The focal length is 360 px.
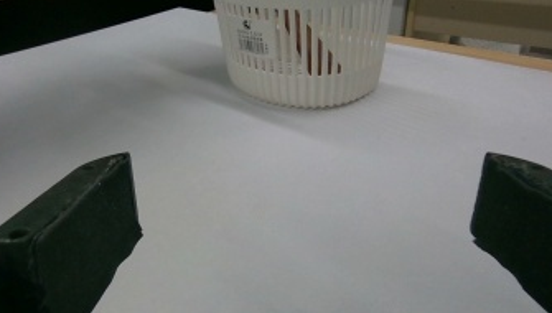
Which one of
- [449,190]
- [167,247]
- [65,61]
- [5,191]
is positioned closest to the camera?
[167,247]

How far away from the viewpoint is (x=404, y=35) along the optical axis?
144.2 centimetres

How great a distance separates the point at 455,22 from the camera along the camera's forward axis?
1311 millimetres

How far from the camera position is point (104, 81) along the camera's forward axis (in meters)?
0.38

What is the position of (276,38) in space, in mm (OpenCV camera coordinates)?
(0, -88, 263)

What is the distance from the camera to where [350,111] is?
0.975ft

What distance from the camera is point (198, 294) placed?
163 millimetres

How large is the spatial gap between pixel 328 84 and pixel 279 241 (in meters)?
0.15

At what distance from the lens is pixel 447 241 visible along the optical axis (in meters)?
0.18

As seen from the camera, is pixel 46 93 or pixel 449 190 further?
pixel 46 93

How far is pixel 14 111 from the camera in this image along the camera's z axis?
0.33 metres

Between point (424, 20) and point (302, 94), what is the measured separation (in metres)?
1.31

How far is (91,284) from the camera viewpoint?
71 millimetres

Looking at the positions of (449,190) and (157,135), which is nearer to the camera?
(449,190)

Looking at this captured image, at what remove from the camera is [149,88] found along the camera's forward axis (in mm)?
358

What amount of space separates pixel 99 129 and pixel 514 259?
0.966 ft

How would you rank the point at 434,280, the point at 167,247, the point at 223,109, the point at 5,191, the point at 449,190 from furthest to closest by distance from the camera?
the point at 223,109 → the point at 5,191 → the point at 449,190 → the point at 167,247 → the point at 434,280

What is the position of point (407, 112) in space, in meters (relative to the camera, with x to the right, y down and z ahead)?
(0.106, -0.035, 0.289)

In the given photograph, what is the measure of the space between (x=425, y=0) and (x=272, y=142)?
134.3 cm

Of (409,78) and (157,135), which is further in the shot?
(409,78)

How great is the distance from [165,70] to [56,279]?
14.53 inches

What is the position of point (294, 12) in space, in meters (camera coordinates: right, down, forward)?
(0.013, -0.102, 0.250)

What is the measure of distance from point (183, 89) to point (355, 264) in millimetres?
249
